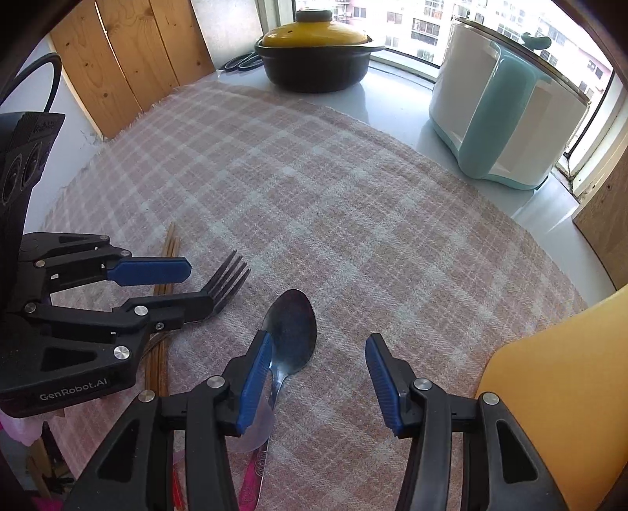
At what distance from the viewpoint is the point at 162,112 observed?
0.929 feet

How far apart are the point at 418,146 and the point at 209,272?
0.762 ft

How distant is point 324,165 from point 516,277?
195mm

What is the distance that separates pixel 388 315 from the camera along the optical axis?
0.15 m

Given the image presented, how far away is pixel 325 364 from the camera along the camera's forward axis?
0.14 m

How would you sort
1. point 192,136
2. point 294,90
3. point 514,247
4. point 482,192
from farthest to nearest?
point 294,90, point 192,136, point 482,192, point 514,247

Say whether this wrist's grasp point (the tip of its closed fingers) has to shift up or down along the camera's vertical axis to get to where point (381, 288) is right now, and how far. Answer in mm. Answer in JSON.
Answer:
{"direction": "up", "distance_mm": 27}

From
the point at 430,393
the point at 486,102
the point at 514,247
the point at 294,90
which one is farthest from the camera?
the point at 294,90

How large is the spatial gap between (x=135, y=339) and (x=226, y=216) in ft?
0.42

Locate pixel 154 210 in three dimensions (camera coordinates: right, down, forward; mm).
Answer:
(-159, -62, 192)

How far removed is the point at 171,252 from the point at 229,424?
156 millimetres

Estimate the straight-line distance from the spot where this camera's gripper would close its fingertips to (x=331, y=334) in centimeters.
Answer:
1.8

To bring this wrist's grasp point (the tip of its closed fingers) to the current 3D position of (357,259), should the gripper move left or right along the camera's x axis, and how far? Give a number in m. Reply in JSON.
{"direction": "right", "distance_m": 0.027}

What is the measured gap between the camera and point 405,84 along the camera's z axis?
0.911 ft

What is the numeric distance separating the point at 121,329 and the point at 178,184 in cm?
17.9

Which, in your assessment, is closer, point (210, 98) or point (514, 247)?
point (514, 247)

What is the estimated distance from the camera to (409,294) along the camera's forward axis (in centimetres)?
15.2

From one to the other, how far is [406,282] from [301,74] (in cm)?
28.1

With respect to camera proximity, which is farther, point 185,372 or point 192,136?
point 192,136

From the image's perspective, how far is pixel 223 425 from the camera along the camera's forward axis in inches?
2.43

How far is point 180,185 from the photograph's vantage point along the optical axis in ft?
0.66

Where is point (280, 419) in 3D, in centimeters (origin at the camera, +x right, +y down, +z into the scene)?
(-2.2, 8.8, 12.6)

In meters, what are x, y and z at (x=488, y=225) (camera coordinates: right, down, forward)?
(0.151, -0.042, 0.170)

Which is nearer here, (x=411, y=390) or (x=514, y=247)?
(x=411, y=390)

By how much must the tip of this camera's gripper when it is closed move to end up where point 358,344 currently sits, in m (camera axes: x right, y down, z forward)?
(0.025, 0.007, 0.013)

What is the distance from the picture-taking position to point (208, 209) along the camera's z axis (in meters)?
0.19

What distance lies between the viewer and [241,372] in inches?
3.34
